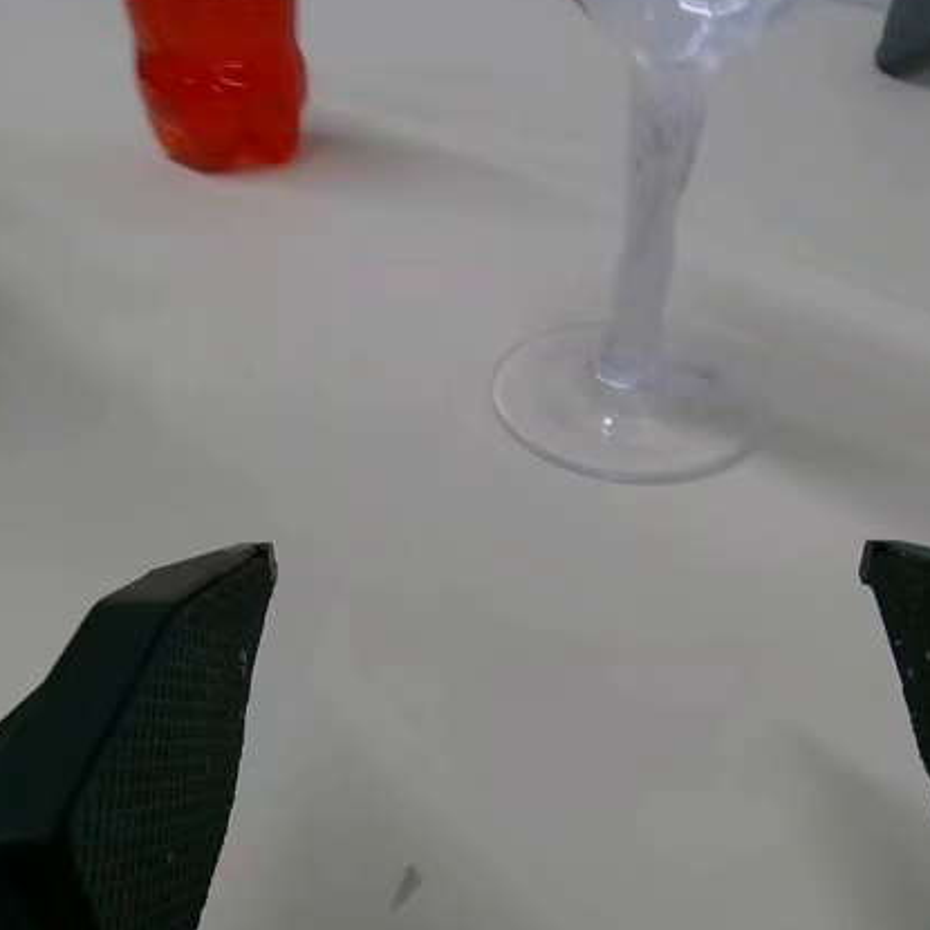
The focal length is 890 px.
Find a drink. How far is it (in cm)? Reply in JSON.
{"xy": [216, 32], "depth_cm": 32.2}
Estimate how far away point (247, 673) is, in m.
0.09
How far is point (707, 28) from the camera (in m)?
0.17
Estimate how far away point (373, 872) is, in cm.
13.2
